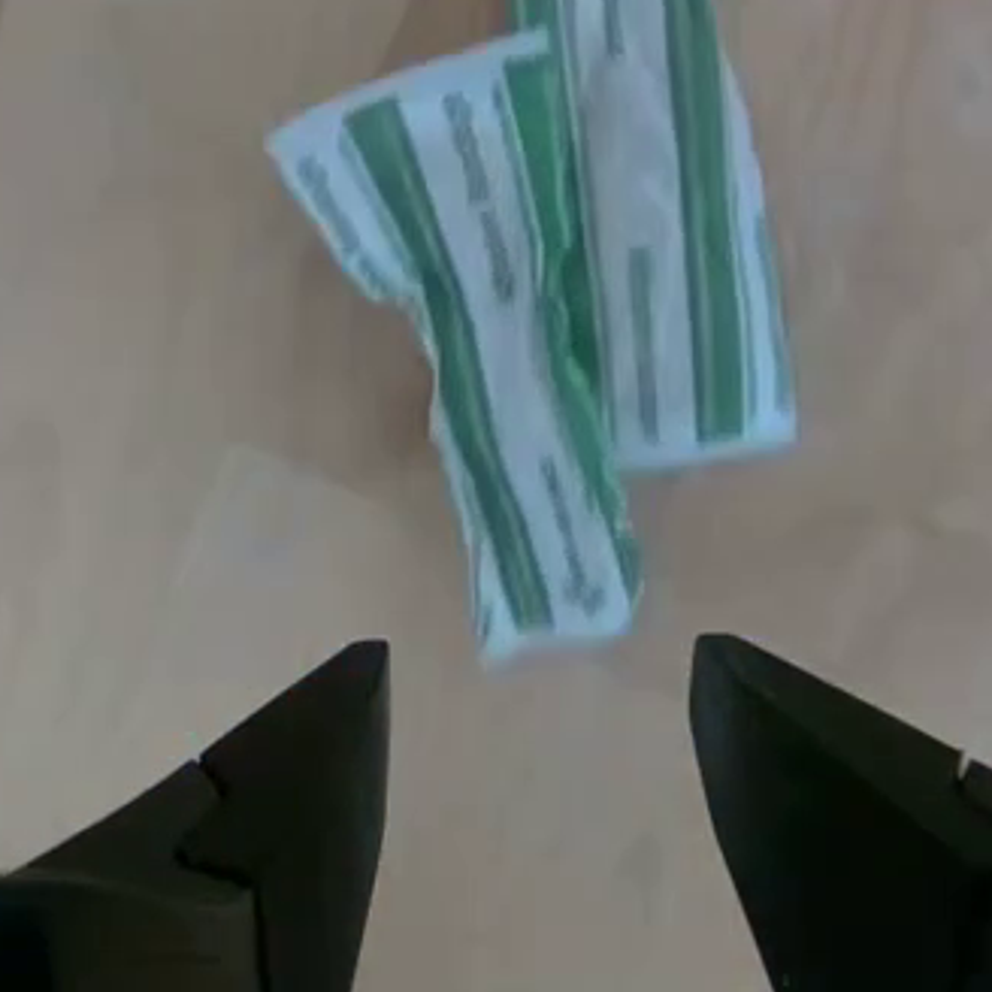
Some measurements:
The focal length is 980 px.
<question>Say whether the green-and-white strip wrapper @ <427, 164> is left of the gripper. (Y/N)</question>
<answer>Y</answer>
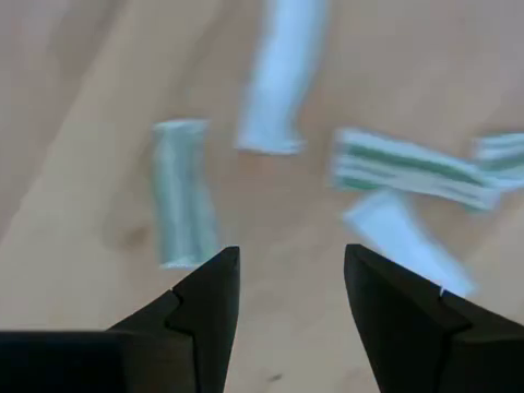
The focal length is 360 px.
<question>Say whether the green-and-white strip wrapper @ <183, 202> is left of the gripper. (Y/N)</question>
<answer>Y</answer>
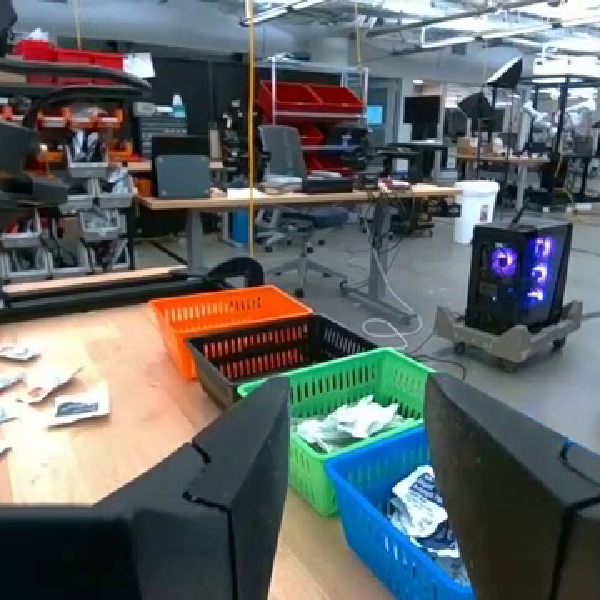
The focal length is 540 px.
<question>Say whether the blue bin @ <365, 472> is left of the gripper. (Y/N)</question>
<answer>N</answer>
